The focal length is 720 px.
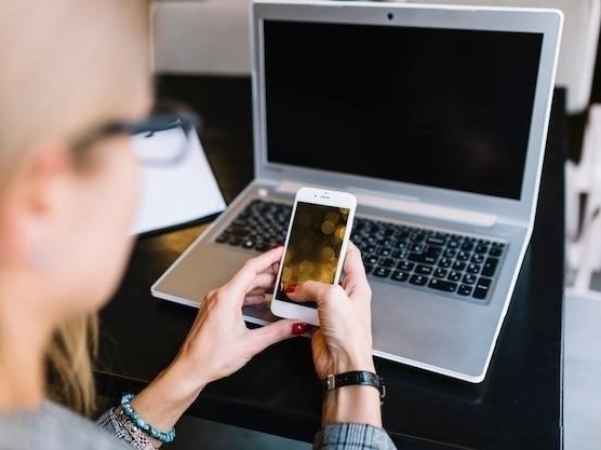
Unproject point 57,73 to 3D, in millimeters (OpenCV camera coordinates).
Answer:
(-152, -95, 446)

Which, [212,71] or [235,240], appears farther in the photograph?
[212,71]

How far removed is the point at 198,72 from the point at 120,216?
114 cm

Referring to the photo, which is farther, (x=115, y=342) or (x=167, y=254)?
(x=167, y=254)

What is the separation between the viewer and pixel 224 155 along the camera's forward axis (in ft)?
3.96

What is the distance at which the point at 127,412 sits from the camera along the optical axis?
30.1 inches

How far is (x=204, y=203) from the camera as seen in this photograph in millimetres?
1059

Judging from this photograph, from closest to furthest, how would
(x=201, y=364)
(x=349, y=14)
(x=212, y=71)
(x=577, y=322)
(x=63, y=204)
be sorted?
1. (x=63, y=204)
2. (x=201, y=364)
3. (x=349, y=14)
4. (x=577, y=322)
5. (x=212, y=71)

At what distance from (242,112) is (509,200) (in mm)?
607

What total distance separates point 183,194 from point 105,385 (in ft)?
1.13

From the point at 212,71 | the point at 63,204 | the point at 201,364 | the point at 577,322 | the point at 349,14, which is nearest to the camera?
the point at 63,204

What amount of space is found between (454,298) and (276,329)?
0.21m

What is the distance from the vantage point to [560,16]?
80 cm

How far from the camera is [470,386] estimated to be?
737mm

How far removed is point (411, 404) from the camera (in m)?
0.72

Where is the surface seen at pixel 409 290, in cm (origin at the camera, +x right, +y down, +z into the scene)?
(13, 8, 84)

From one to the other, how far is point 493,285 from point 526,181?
157mm

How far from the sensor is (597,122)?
4.56 feet

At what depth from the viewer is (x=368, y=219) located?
3.21 feet

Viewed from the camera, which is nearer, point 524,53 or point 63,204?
point 63,204

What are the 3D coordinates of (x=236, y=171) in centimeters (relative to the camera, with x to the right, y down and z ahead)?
(-10, -9, 116)

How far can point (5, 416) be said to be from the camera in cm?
52

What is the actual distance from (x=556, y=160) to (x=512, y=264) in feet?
1.15
